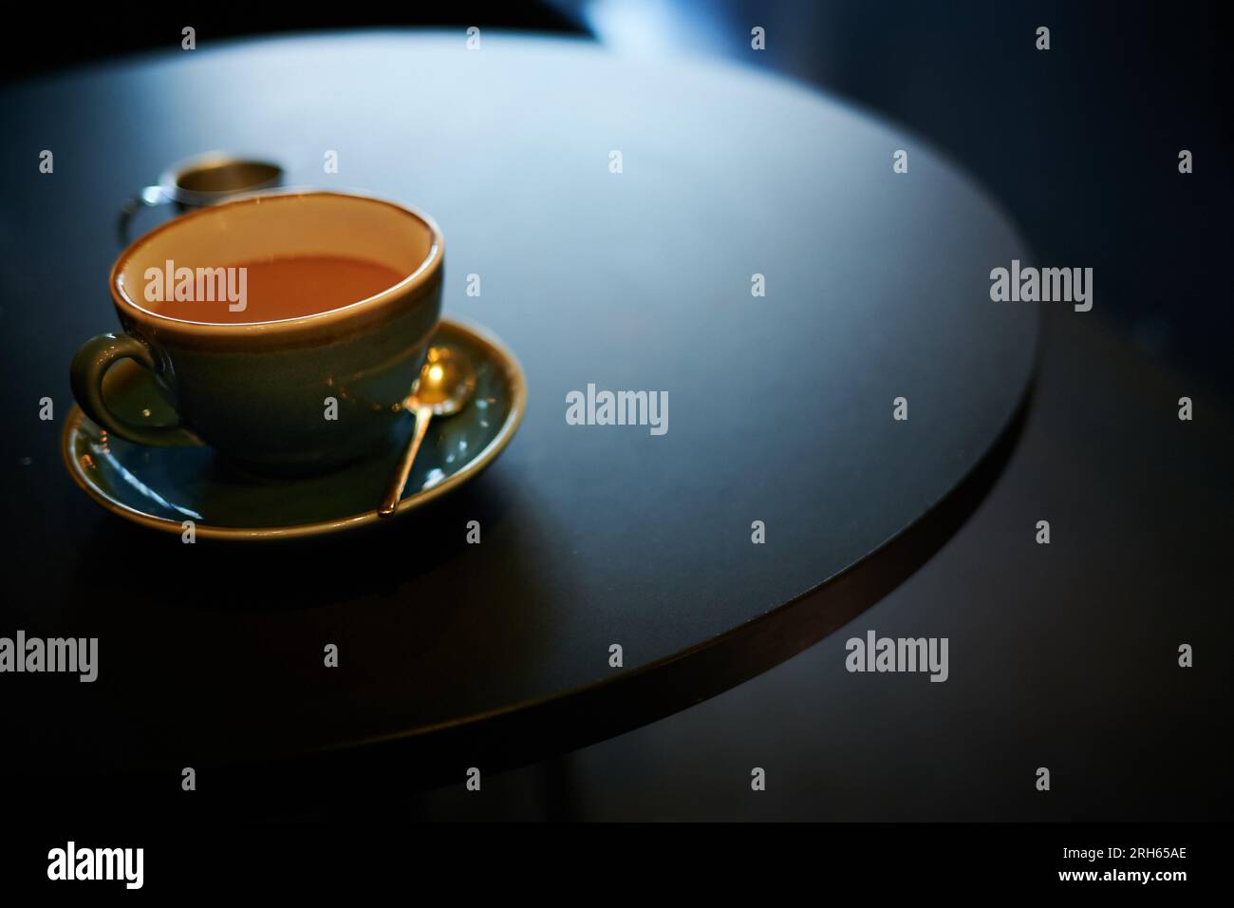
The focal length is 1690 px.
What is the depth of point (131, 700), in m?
0.49
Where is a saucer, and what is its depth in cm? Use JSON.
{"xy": [299, 497], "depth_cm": 54.2}
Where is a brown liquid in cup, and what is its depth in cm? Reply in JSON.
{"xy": [283, 291], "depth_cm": 57.5}
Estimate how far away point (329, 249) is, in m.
0.58
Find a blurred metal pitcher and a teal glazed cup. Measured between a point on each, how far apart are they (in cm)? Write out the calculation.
Blurred metal pitcher: pixel (201, 185), depth ≈ 78.2 cm
Teal glazed cup: pixel (278, 357), depth ≈ 51.6 cm
Offset across the image ≈ 13.0 cm
Depth offset = 78.2 − 51.6 = 26.6 cm
Straight-line distance = √(offset across the image² + depth offset²) = √(13.0² + 26.6²) = 29.6 cm
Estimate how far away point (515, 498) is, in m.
0.56
